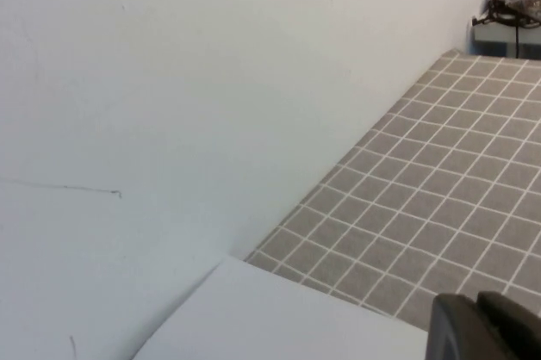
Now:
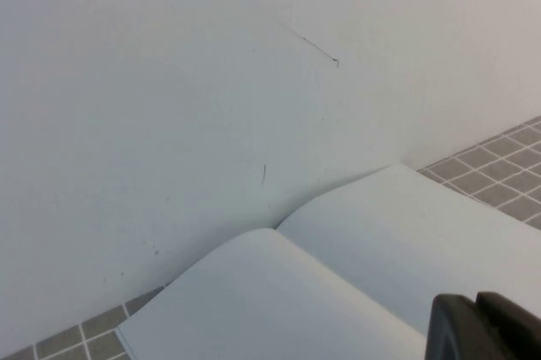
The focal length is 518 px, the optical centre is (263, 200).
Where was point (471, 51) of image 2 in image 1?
[267, 130]
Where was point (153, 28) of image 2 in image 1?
out of view
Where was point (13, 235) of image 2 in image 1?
out of view
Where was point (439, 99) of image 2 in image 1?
[250, 185]
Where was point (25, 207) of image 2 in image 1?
out of view
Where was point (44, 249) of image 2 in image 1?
out of view
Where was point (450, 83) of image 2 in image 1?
[255, 167]
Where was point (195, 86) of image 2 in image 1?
out of view
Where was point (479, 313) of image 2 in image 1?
on the gripper
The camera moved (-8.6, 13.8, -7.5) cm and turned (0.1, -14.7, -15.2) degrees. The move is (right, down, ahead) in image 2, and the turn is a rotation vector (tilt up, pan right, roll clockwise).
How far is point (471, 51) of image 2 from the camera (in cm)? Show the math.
In image 1: (267, 130)
Lens distortion: small
With the camera's turn undone = (267, 130) rotated by (-0.1, 14.7, 15.2) degrees = (421, 150)
Parallax in y = 150 - 51 = 99 px
Pixels from centre = 150 - 200 = -50 px
Depth = (focal length * move down - pixels from centre * move ahead) / parallax = (518 * 13.8 - (-50) * (-7.5)) / 99 = (7148.4 - 375) / 99 = 6773.4 / 99 = 68.4 cm
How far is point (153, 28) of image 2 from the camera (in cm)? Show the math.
In image 1: out of view, so can't triangulate
Depth by eye ~ 47.7 cm
